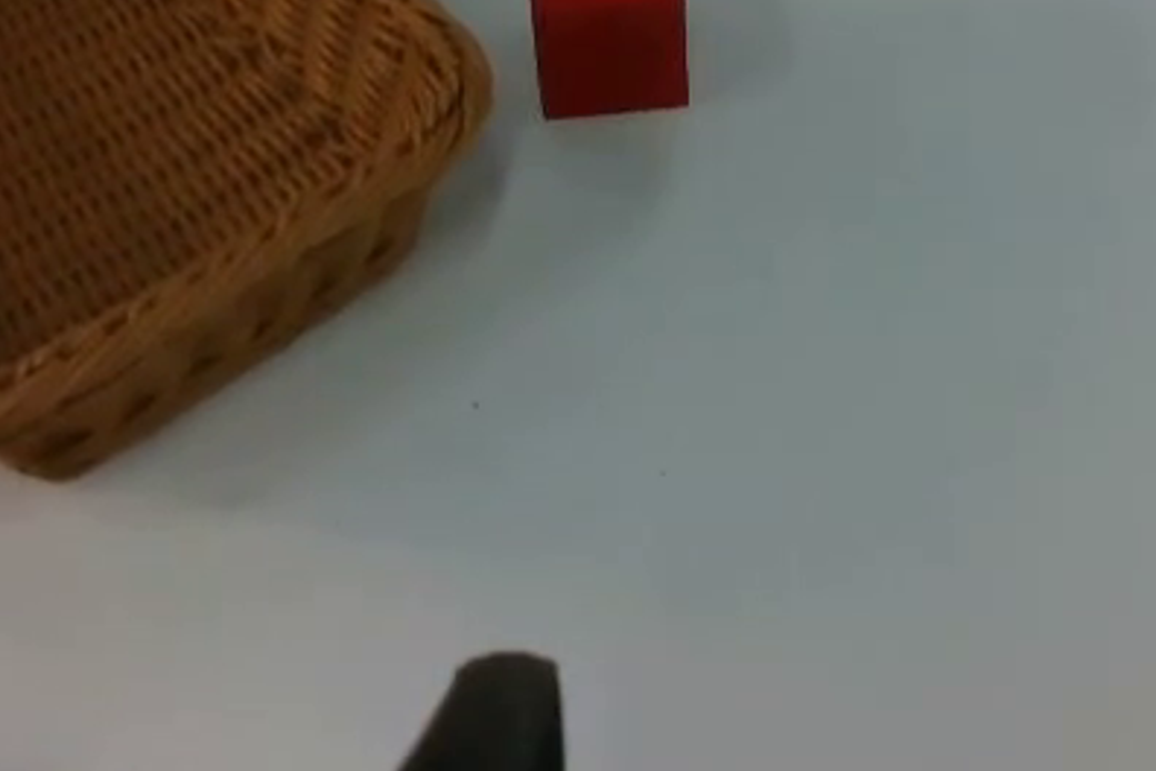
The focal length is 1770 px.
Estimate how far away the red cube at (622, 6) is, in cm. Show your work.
Physical size ≈ 4.8 cm
Opposite edges: (531, 14), (686, 1)
Size in pixels = √((686 - 531)² + (14 - 1)²) = 156 px
Depth = focal length · physical size / size in pixels = 1770 · 4.8 / 156 = 54.5 cm
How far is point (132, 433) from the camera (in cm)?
50.4
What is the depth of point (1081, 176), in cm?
55.5
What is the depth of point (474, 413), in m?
0.511
